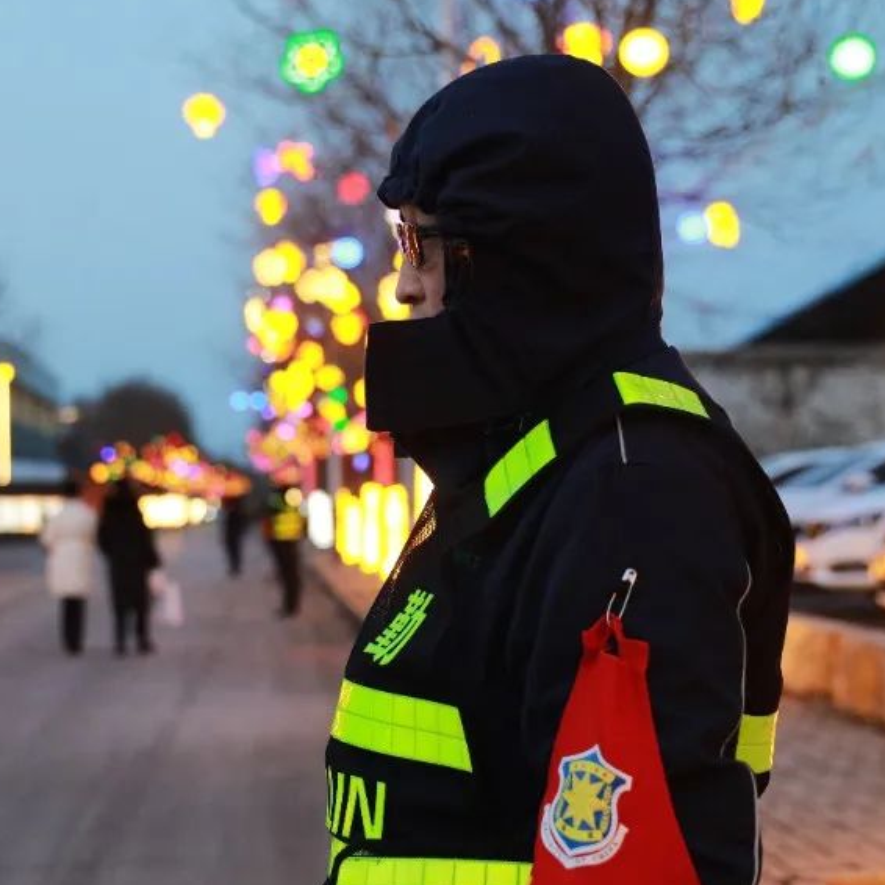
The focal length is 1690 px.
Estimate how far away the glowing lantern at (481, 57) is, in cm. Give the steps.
Opposite edges: (459, 71), (502, 56)
Physical span ~ 34.3 cm
Span in the image = sqrt((502 - 459)**2 + (71 - 56)**2) = 46 px
Distance from the camera = focal length * physical span / span in the image = 1690 * 34.3 / 46 = 1260.2 cm
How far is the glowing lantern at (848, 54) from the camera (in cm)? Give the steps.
Opposite edges: (826, 58), (877, 58)
Physical span ~ 24.7 cm
Span in the image = 877 - 826 = 51 px
Distance from the camera = focal length * physical span / span in the image = 1690 * 24.7 / 51 = 818.5 cm
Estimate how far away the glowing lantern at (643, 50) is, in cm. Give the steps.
Opposite edges: (617, 53), (670, 53)
Physical span ~ 31.7 cm
Span in the image = 670 - 617 = 53 px
Distance from the camera = focal length * physical span / span in the image = 1690 * 31.7 / 53 = 1010.8 cm
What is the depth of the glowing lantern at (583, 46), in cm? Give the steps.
Opposite edges: (561, 35), (606, 50)
Physical span ~ 31.3 cm
Span in the image = sqrt((606 - 561)**2 + (50 - 35)**2) = 47 px
Distance from the camera = focal length * physical span / span in the image = 1690 * 31.3 / 47 = 1125.5 cm
